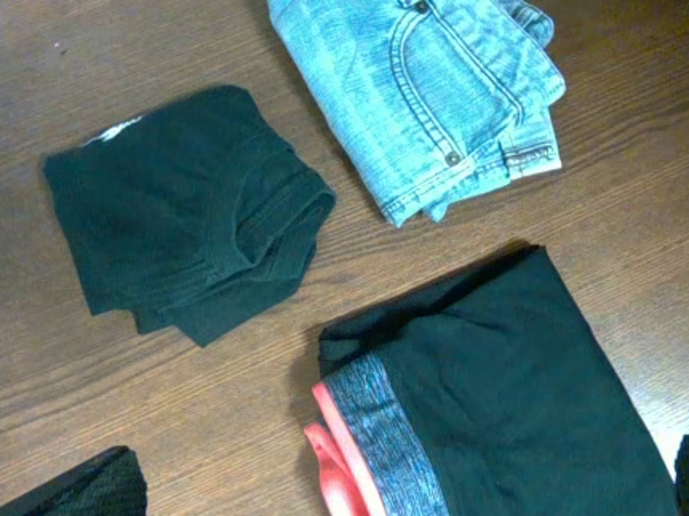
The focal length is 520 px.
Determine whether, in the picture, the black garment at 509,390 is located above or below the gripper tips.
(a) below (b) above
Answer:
(b) above
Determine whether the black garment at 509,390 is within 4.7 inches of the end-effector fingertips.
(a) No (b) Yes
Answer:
(a) No
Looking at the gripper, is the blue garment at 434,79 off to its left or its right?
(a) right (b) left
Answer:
(a) right
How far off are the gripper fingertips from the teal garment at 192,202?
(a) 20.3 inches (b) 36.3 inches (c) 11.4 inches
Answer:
(c) 11.4 inches
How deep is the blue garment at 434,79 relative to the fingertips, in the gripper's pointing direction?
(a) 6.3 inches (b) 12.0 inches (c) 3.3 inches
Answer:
(b) 12.0 inches
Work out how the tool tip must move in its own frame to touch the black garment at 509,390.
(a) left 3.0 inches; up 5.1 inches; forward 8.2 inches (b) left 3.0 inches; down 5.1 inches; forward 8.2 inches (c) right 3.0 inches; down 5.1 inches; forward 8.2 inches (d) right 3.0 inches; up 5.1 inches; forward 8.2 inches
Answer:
(c) right 3.0 inches; down 5.1 inches; forward 8.2 inches
